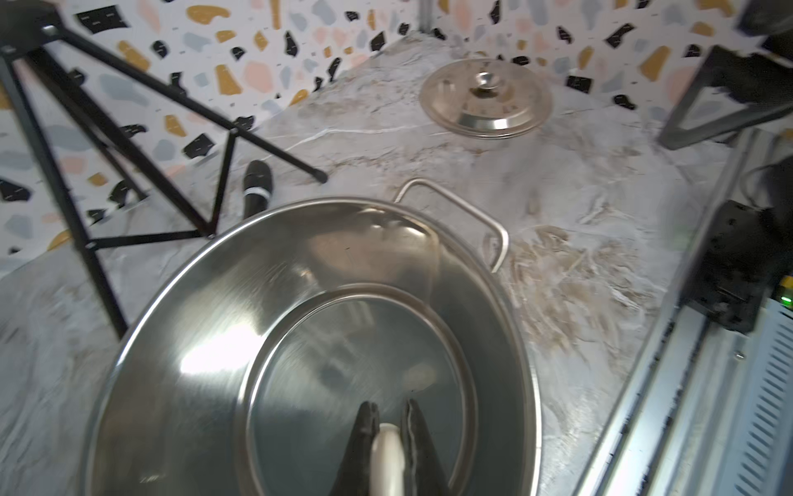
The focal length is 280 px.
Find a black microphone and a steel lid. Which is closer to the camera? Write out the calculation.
Black microphone: at (257, 181), depth ≈ 43.2 cm
Steel lid: at (483, 97), depth ≈ 55.5 cm
Depths: 43.2 < 55.5
Closer to the camera: black microphone
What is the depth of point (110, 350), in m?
0.348
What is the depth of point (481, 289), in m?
0.193
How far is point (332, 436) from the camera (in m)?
0.294
